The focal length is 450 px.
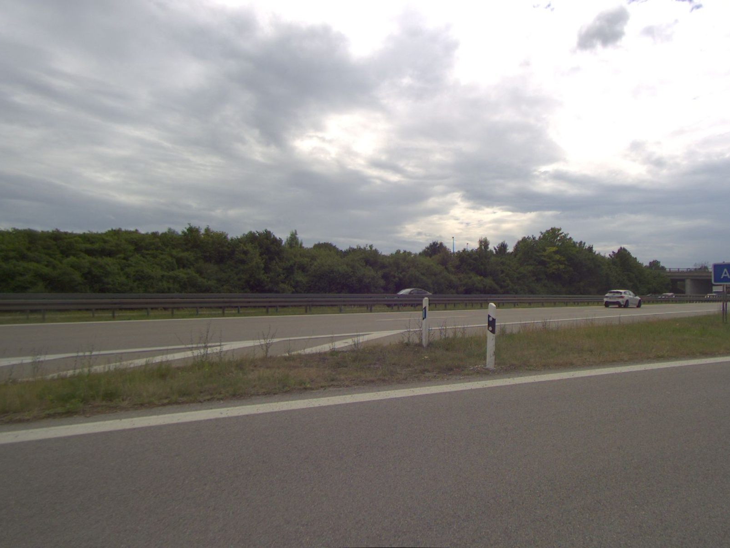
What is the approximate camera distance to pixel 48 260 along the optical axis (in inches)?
1282

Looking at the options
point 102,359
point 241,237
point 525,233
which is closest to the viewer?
point 102,359

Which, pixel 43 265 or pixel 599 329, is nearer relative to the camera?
pixel 599 329

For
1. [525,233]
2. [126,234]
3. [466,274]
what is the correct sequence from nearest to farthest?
[126,234]
[466,274]
[525,233]

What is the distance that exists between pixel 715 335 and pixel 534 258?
6311 cm

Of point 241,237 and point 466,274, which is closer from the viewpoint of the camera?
point 241,237

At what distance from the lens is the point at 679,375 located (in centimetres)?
686

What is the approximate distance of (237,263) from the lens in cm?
4153

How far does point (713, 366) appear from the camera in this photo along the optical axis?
7511 mm

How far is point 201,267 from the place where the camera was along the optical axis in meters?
39.0

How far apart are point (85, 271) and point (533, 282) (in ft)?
189

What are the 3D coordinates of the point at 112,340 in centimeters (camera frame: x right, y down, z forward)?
(-534, 137, 995)

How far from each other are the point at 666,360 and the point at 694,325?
9.47 m

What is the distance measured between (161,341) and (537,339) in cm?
868

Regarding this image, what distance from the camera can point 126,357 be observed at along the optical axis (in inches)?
312

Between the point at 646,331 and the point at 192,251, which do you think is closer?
the point at 646,331

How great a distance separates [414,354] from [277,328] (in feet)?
18.7

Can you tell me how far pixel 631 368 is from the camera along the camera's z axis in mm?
7393

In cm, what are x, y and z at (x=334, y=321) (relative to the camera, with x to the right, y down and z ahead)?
(-104, 156, 1552)

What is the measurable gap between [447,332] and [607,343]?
385cm

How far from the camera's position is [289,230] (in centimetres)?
5395

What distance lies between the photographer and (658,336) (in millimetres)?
12061

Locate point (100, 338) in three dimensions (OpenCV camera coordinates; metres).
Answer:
(-5.81, 1.36, 10.34)
